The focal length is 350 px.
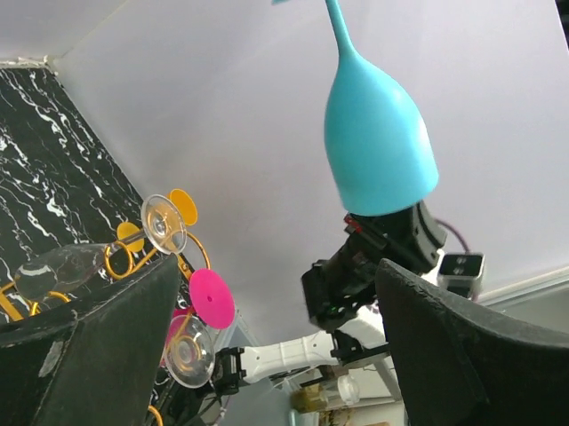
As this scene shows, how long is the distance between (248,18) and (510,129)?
0.591 metres

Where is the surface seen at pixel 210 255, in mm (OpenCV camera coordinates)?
(-189, 111, 973)

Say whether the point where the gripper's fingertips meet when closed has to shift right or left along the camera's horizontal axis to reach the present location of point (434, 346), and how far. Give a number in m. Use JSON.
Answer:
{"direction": "right", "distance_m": 0.041}

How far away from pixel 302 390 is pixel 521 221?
0.786 meters

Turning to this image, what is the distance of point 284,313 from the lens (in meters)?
1.012

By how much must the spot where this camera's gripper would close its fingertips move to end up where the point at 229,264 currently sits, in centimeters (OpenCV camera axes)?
(-13.3, 12.0, 82.7)

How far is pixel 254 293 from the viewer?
39.50 inches

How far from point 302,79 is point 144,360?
2.395 feet

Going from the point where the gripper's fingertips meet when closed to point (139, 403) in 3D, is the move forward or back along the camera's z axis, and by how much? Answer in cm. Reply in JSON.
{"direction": "back", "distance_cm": 4.3}

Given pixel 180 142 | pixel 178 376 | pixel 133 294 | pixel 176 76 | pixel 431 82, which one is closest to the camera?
pixel 133 294

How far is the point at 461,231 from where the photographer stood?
82.3 cm

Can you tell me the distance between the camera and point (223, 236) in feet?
3.097

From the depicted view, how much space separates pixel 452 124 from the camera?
2.362 feet

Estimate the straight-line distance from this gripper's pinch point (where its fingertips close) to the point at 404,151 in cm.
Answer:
15.5

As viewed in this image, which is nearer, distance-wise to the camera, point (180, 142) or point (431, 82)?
point (431, 82)

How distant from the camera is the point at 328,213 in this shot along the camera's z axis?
86.0 centimetres

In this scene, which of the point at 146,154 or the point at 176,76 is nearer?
the point at 176,76

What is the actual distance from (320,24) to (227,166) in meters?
0.377

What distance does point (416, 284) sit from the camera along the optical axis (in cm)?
10.4

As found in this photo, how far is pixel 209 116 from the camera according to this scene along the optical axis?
827 millimetres

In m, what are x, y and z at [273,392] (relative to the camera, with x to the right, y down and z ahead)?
(-0.014, 0.526, 1.027)

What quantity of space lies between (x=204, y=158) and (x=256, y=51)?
279 millimetres

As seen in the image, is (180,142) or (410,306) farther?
(180,142)

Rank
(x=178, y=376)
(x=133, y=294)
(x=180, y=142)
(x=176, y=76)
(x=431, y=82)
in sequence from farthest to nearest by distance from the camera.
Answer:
(x=180, y=142) > (x=176, y=76) > (x=431, y=82) > (x=178, y=376) > (x=133, y=294)

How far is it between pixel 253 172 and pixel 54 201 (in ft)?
1.395

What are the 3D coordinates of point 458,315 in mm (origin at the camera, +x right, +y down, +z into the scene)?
(42, 23, 80)

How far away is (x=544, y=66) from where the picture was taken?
25.49 inches
